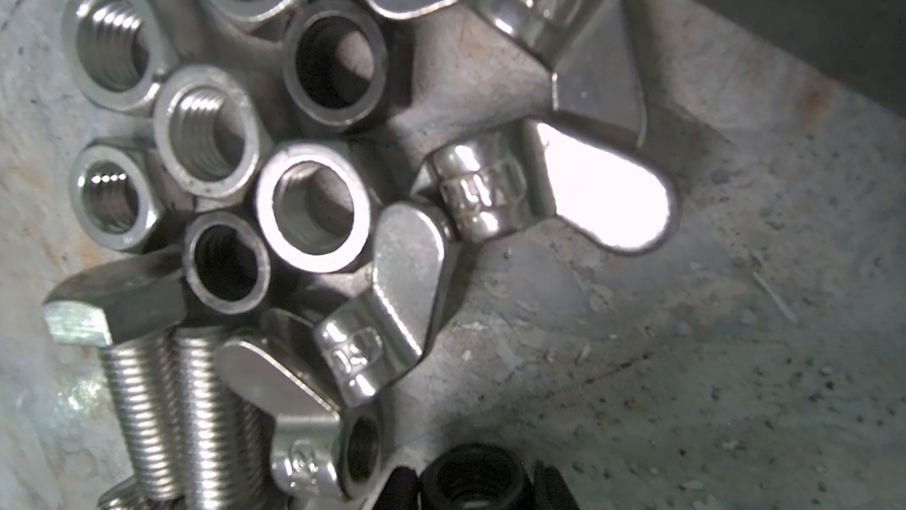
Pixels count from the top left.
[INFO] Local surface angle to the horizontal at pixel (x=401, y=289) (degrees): 3 deg
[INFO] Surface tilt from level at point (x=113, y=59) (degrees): 18 deg
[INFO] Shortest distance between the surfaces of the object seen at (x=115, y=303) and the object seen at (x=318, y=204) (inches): 0.9 inches
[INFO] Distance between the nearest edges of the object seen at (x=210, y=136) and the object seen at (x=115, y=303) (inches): 0.6 inches
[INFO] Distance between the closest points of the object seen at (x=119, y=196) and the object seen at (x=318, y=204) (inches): 0.9 inches
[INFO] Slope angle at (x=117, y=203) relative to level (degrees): 16 deg
